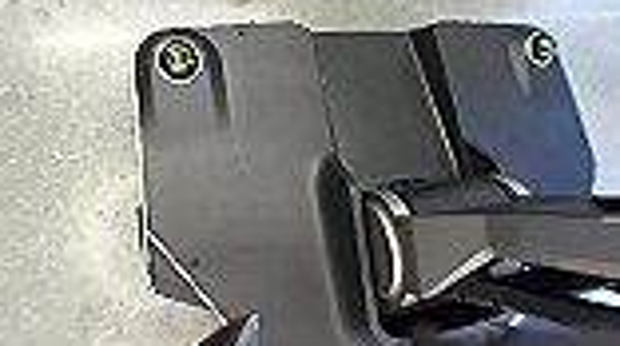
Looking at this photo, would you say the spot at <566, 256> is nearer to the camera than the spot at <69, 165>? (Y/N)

Y.

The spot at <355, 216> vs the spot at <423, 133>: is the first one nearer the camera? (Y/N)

Y.

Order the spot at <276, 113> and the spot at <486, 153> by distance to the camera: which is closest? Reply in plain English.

Of the spot at <276, 113> and the spot at <486, 153>, nearest the camera position is the spot at <276, 113>.

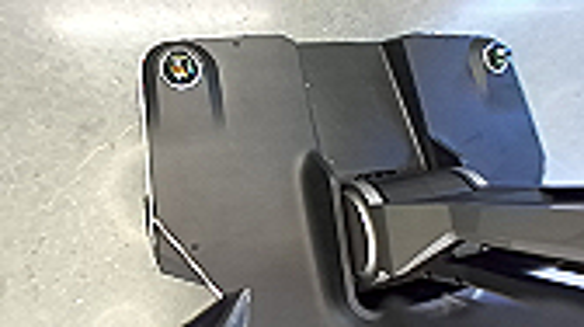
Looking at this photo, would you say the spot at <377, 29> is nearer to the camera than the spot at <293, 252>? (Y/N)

N.

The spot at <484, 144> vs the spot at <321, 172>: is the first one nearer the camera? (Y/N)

N.

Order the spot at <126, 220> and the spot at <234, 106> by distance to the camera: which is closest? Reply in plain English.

Of the spot at <126, 220> and the spot at <234, 106>, nearest the camera position is the spot at <234, 106>.

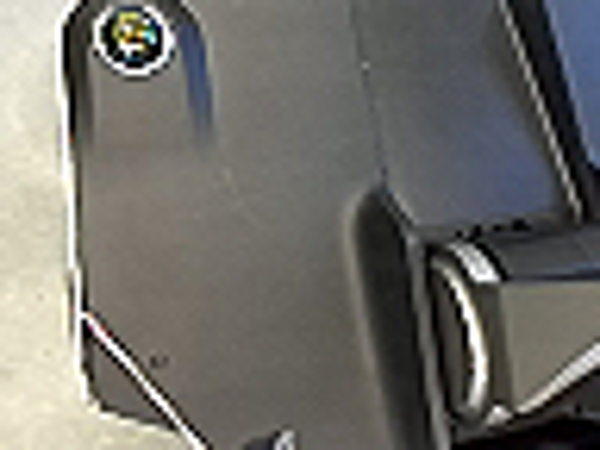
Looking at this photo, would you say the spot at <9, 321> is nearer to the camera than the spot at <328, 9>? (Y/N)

N.

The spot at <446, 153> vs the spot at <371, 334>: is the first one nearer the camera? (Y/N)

N.

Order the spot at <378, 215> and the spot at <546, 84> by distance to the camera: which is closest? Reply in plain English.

Of the spot at <378, 215> and the spot at <546, 84>, nearest the camera position is the spot at <378, 215>.

